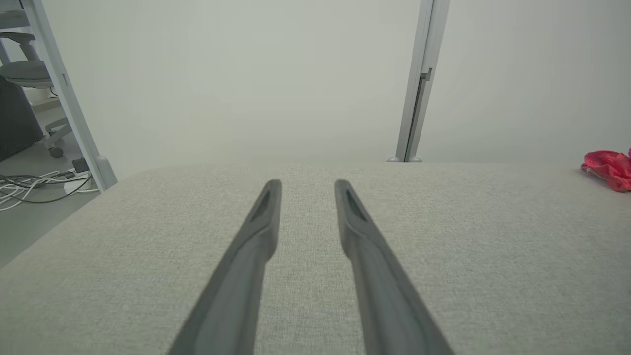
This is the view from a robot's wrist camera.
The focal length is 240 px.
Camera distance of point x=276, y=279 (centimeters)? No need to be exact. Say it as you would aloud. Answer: twenty-three centimetres
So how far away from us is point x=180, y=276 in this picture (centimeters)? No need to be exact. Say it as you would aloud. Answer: twenty-four centimetres
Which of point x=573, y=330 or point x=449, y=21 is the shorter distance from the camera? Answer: point x=573, y=330
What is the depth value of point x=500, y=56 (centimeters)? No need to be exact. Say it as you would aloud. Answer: sixty-three centimetres
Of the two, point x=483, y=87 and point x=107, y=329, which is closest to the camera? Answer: point x=107, y=329
